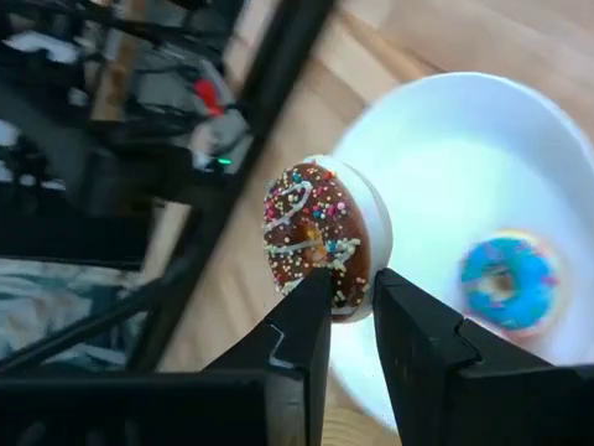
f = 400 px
(1) I need to know: is the point at (506, 276) nearer the camera than the point at (465, 61) is? (Y/N)
Solution: Y
(2) I need to know: is the point at (439, 353) nearer the camera than the point at (3, 292) is? (Y/N)
Solution: Y
(3) I need to know: is the point at (509, 35) nearer the camera than the point at (137, 342) is? (Y/N)
Solution: Y
(4) I'd like the distance from the camera to the point at (57, 348). Answer in cm.
Solution: 49.5 centimetres
(5) The point at (465, 61) is how far from the point at (506, 276), in cm?
Solution: 13.1 centimetres
